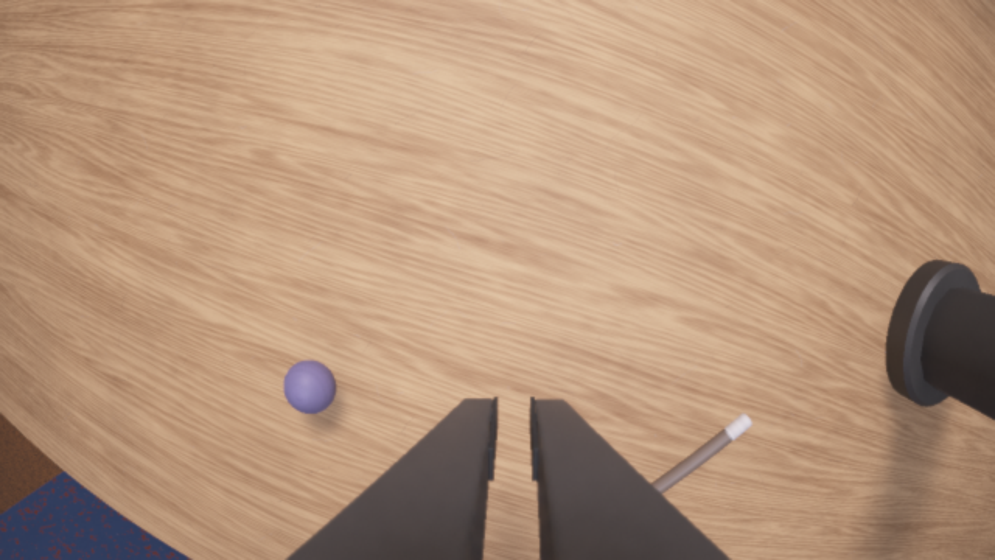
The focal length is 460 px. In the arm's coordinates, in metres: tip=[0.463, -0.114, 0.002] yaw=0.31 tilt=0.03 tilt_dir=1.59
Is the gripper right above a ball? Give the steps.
Ball: at (310, 386)
Spot straight below the gripper: (512, 321)
Gap right in the picture: about -0.088 m
Gap up in the picture: about -0.025 m
Picture right, in the arm's axes = (cos(yaw), sin(yaw)) = (cos(0.31), sin(0.31)) = (0.952, 0.305)
Picture up, in the arm's axes = (-sin(yaw), cos(yaw)) = (-0.305, 0.952)
Move = gap right * picture right + gap up * picture up = -0.088 * (0.952, 0.305) + (-0.025) * (-0.305, 0.952) = (-0.076, -0.051) m
Goal = tip + move = (0.463, -0.114) + (-0.076, -0.051) = (0.387, -0.165) m
Length of the move = sqrt((-0.076)^2 + (-0.051)^2) = 0.092 m
Lined up (within 0.02 m)? 0.092 >= 0.02, so no
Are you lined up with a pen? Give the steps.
Pen: at (703, 453)
Spot straight below the gripper: (512, 321)
Gap right in the picture: about 0.097 m
Gap up in the picture: about -0.068 m
Picture right, in the arm's axes = (cos(yaw), sin(yaw)) = (cos(0.31), sin(0.31)) = (0.952, 0.305)
Picture up, in the arm's axes = (-sin(yaw), cos(yaw)) = (-0.305, 0.952)
Move = gap right * picture right + gap up * picture up = 0.097 * (0.952, 0.305) + (-0.068) * (-0.305, 0.952) = (0.113, -0.035) m
Goal = tip + move = (0.463, -0.114) + (0.113, -0.035) = (0.576, -0.149) m
Length of the move = sqrt(0.113^2 + (-0.035)^2) = 0.118 m
Lined up (within 0.02 m)? 0.118 >= 0.02, so no
